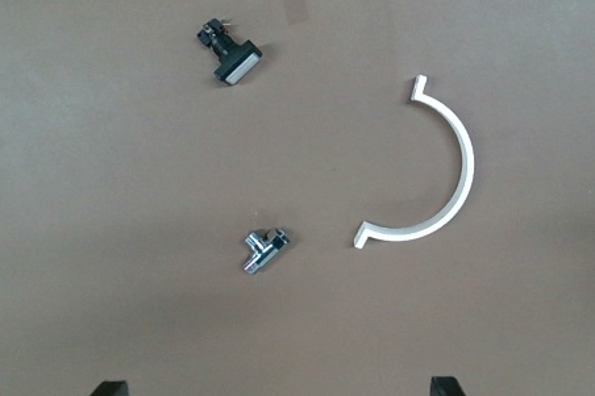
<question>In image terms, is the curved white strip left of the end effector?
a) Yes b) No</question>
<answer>b)</answer>
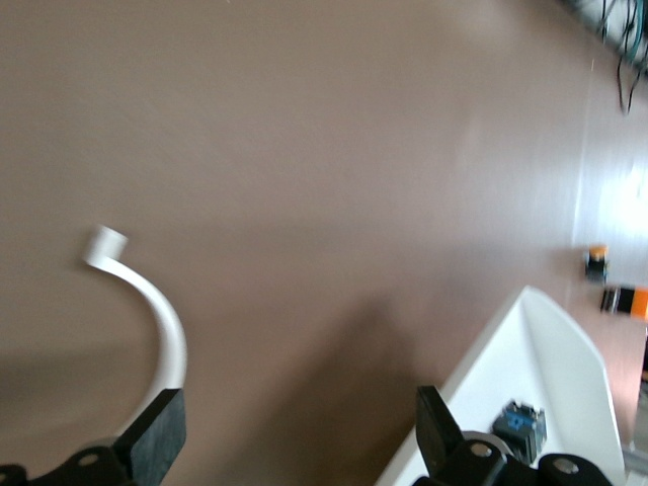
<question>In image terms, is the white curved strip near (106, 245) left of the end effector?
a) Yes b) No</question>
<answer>a)</answer>
